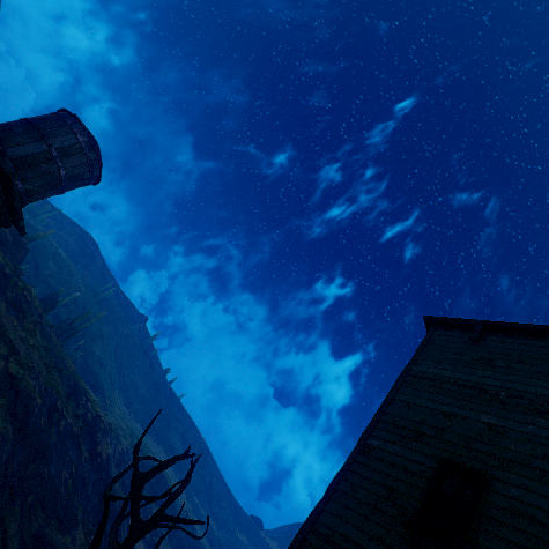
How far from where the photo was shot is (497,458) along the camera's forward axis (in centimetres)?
622

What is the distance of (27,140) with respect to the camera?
11388 mm

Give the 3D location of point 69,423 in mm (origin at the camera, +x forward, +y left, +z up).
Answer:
(24653, 12798, -9302)

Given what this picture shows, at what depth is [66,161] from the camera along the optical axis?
39.7 feet

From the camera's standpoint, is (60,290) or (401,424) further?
(60,290)

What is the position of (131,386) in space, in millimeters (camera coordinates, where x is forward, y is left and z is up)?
(75629, 27820, -21700)

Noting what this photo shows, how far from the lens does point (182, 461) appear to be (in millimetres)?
80559

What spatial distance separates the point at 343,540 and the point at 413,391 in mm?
3411

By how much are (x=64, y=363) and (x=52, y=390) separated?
260 inches

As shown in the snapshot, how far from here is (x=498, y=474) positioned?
5.97 metres

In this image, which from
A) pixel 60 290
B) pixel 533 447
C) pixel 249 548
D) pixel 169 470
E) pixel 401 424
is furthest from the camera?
pixel 249 548

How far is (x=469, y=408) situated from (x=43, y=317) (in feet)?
98.3

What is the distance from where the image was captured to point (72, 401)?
28679 millimetres

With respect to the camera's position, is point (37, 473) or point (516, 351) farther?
point (37, 473)

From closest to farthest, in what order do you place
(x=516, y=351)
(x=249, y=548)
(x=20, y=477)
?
1. (x=516, y=351)
2. (x=20, y=477)
3. (x=249, y=548)

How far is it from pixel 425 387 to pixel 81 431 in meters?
27.1

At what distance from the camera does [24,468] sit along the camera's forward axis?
19482mm

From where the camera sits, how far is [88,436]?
28.2 meters

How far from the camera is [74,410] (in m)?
26.6

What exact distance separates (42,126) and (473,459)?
14291 mm

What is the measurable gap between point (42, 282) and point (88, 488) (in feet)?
120

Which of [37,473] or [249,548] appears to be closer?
[37,473]

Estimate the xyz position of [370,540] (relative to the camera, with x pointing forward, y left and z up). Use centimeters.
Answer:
(591, -153, -415)
